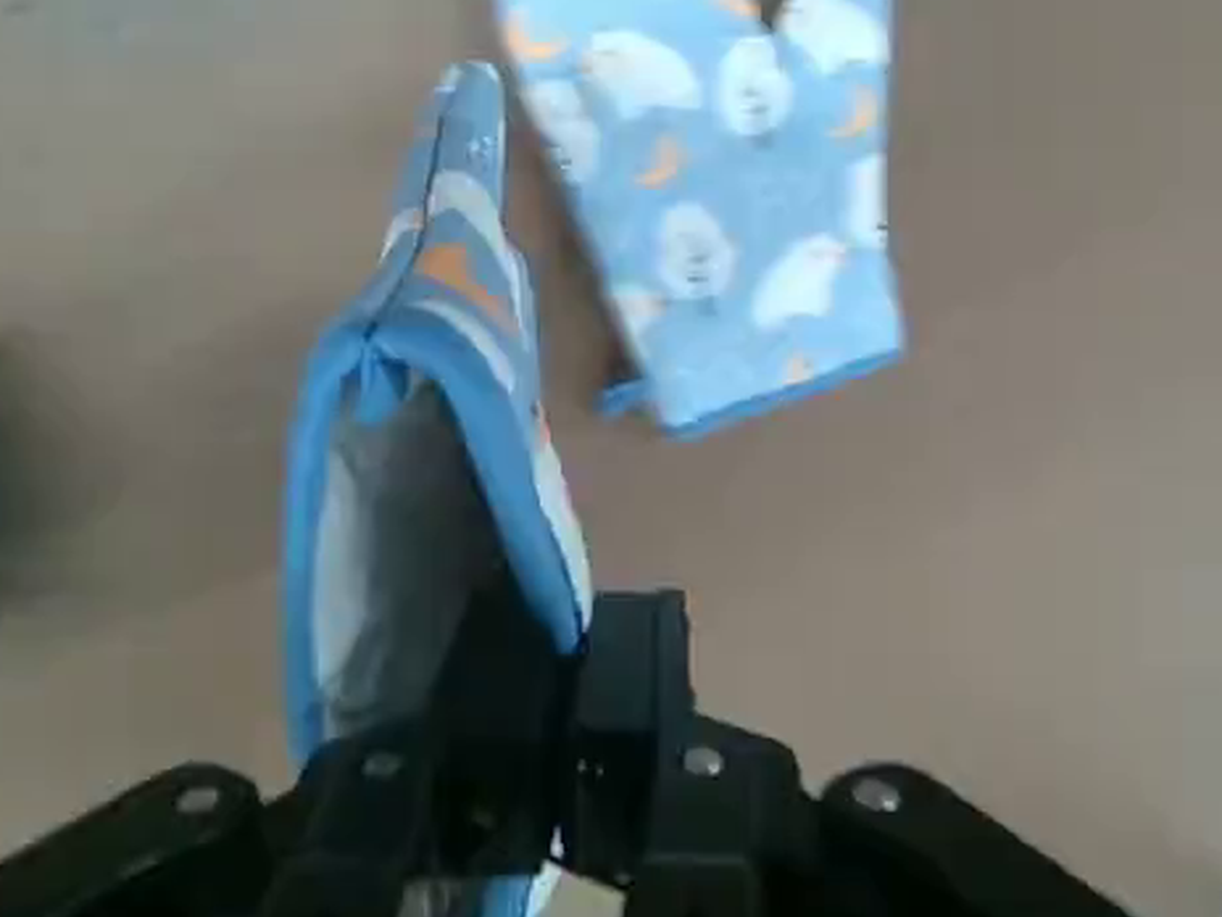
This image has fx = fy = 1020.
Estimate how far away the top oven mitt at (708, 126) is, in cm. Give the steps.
Actual size ~ 15.5 cm
Edge pixels: (557, 169), (886, 76)
Size in pixels = sqrt((886 - 557)**2 + (169 - 76)**2) = 342 px
Depth = focal length * actual size / size in pixels = 1020 * 15.5 / 342 = 46.2 cm
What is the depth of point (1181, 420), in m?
0.584
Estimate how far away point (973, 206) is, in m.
0.512
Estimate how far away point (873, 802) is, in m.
0.098
